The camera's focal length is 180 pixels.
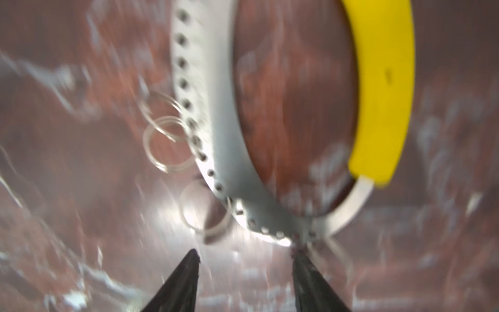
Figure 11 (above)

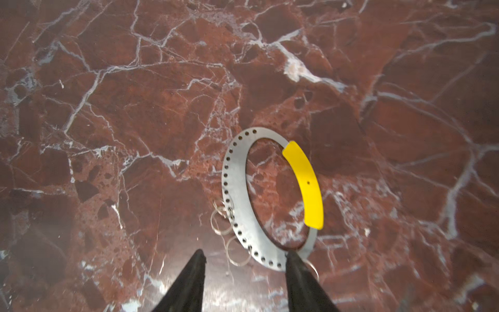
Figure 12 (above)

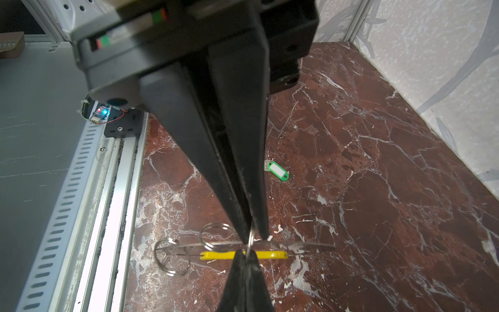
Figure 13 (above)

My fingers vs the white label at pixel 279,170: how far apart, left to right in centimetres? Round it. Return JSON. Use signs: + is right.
{"right_cm": 8}
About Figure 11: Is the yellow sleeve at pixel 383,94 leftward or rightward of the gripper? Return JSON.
{"estimate": "right"}
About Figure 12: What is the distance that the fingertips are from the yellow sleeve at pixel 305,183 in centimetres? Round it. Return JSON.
{"estimate_cm": 10}
